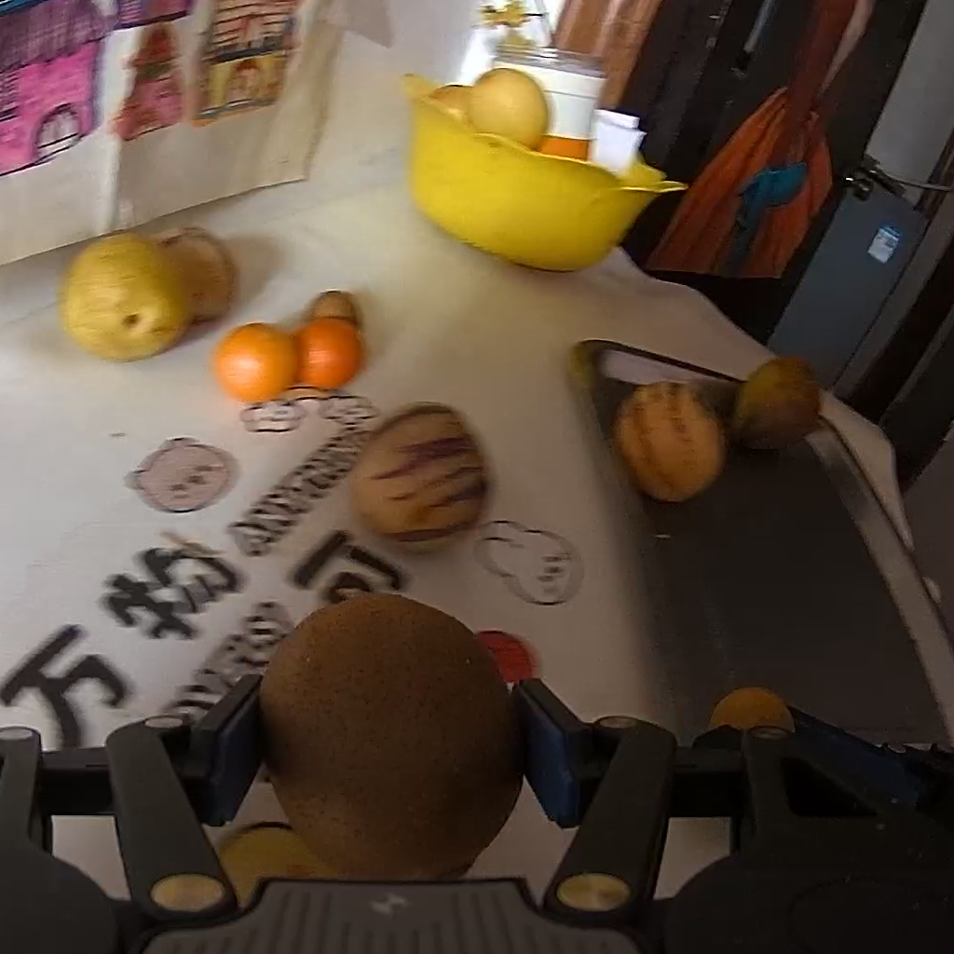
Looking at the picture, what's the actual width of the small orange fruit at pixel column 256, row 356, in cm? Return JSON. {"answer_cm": 3.5}
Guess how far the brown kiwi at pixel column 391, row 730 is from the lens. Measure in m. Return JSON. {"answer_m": 0.117}
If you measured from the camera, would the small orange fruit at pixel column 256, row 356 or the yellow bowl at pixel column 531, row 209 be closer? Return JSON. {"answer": "small orange fruit"}
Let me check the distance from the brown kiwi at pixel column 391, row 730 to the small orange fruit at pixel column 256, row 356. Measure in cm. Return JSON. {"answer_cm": 18.9}
